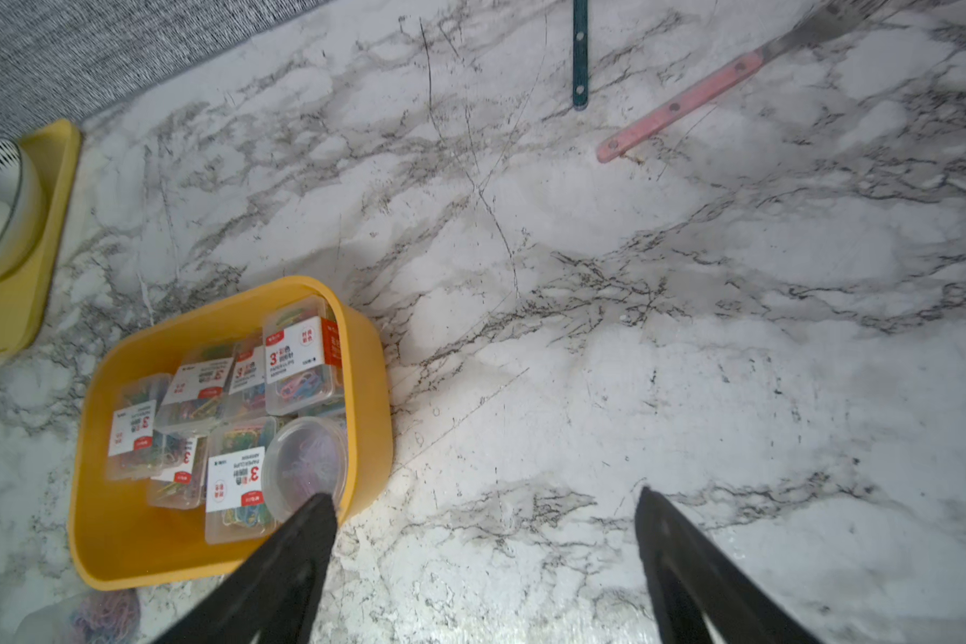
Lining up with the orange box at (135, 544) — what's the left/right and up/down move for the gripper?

The in-plane displacement between the gripper axis and the orange box at (135, 544) amounts to 266 millimetres left and 180 millimetres down.

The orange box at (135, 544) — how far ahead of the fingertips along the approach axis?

Looking down the gripper's axis, the fingertips are behind the orange box at (135, 544) by 106 millimetres.

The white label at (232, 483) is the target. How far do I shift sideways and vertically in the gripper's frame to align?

To line the gripper up with the white label at (232, 483) in its own frame, it should move 172 millimetres left and 118 millimetres down.

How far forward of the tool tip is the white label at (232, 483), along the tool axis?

Counting only the direction the gripper points, the white label at (232, 483) is ahead of the jaw tips by 105 millimetres.

